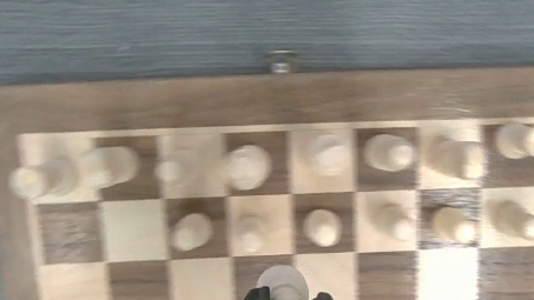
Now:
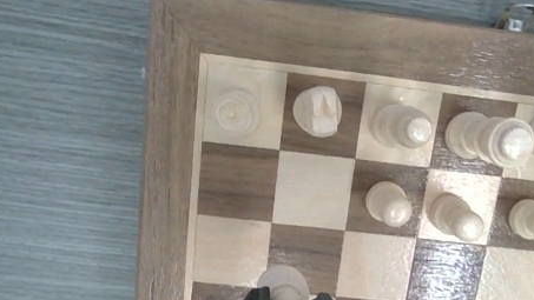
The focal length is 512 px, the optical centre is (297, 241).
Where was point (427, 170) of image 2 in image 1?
[225, 198]
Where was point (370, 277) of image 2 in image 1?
[199, 295]
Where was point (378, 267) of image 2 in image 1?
[204, 286]
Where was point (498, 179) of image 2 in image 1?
[289, 196]
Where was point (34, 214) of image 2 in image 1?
out of view
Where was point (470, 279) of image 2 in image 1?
hidden
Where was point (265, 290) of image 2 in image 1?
on the gripper
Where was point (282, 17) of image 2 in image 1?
[79, 95]
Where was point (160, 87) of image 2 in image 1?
out of view
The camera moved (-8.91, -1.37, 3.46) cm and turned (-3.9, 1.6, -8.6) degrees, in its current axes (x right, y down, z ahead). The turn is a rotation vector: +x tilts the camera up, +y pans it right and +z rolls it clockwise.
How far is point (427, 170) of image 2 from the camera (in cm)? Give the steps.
In image 1: (225, 198)
Lens distortion: small
Without the rotation = (225, 198) rotated by (3.9, -1.6, 8.6) degrees = (220, 151)
Parallax in x = 220 - 427 = -207 px
Pixels from centre = 220 - 297 = -77 px
Depth = (focal length · move right - pixels from centre · move ahead) / parallax = (512 · (-8.91) - (-77) · 3.46) / (-207) = (-4561.92 - (-266.42)) / (-207) = -4295.5 / (-207) = 20.8 cm
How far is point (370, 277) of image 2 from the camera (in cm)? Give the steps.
In image 1: (199, 295)
Lens distortion: small
Without the rotation = (199, 295) rotated by (3.9, -1.6, 8.6) degrees = (180, 244)
Parallax in x = 180 - 370 = -190 px
Pixels from centre = 180 - 297 = -117 px
Depth = (focal length · move right - pixels from centre · move ahead) / parallax = (512 · (-8.91) - (-117) · 3.46) / (-190) = (-4561.92 - (-404.82)) / (-190) = -4157.1 / (-190) = 21.9 cm
